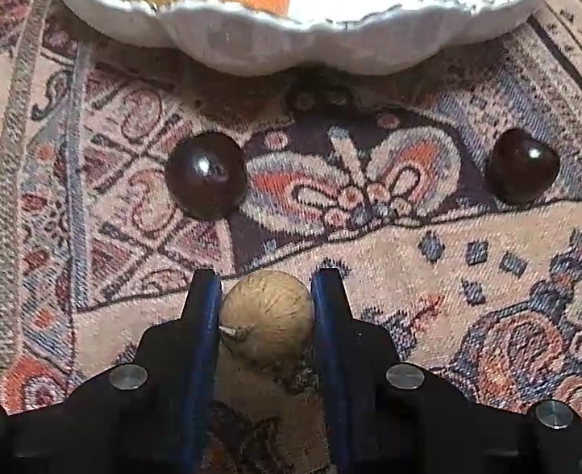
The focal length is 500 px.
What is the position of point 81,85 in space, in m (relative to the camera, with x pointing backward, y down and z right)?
(-0.198, -0.065, -0.093)

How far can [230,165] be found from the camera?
16.4 centimetres

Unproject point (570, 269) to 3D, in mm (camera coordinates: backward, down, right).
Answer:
(-164, 15, 104)

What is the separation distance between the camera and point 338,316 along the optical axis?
0.329 ft

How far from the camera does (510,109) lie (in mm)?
200

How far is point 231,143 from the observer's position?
0.168m

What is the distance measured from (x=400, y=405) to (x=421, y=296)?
0.088 metres

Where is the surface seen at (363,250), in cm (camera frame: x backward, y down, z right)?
(-16.9, 0.5, 2.5)

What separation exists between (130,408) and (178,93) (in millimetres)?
156

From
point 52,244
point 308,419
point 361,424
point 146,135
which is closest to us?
point 361,424

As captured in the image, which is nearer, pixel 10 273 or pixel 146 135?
pixel 10 273

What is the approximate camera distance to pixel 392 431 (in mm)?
74

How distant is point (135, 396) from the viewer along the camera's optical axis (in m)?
0.075

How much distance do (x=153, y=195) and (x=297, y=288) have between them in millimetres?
84

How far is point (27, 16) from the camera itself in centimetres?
22.6

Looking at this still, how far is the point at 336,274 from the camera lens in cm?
11.8

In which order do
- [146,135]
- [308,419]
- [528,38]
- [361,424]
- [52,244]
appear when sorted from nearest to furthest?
1. [361,424]
2. [308,419]
3. [52,244]
4. [146,135]
5. [528,38]

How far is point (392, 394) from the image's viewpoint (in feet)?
0.256

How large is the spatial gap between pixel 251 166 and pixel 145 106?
55 millimetres

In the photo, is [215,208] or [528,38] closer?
[215,208]

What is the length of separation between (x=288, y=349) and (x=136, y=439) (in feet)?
0.159

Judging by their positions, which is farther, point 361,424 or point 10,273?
point 10,273

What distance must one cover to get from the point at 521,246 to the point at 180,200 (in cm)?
12.4
